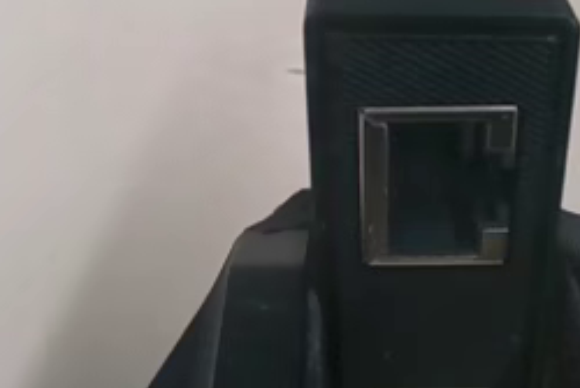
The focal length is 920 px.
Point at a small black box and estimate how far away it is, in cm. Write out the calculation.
Pixel: (437, 173)
Endpoints: (316, 197), (560, 197)
Size in pixels = 560 − 316 = 244 px
Actual size ≈ 1.9 cm
Depth = focal length × actual size ÷ size in pixels = 920 × 1.9 ÷ 244 = 7.2 cm
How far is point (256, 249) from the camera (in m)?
0.081
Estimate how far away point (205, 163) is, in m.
0.204
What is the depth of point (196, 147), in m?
0.206
